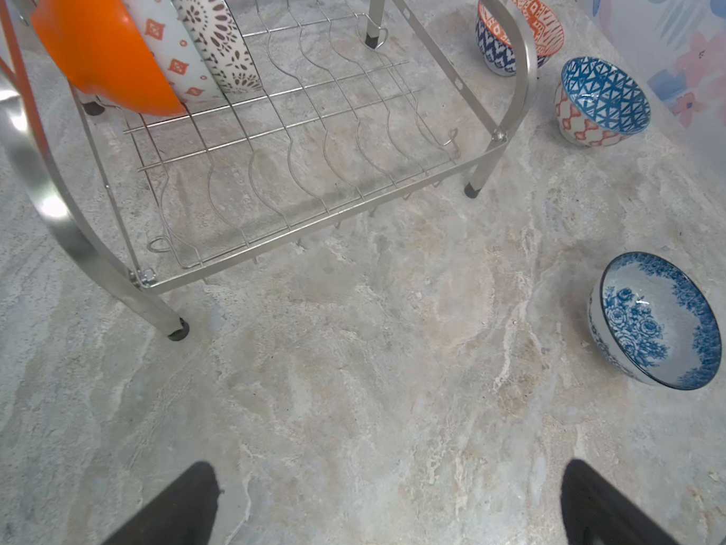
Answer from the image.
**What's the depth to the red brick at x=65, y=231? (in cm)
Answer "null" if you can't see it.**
null

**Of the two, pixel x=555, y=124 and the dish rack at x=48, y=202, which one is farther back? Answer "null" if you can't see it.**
pixel x=555, y=124

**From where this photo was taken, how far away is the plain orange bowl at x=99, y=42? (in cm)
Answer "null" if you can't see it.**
23.8

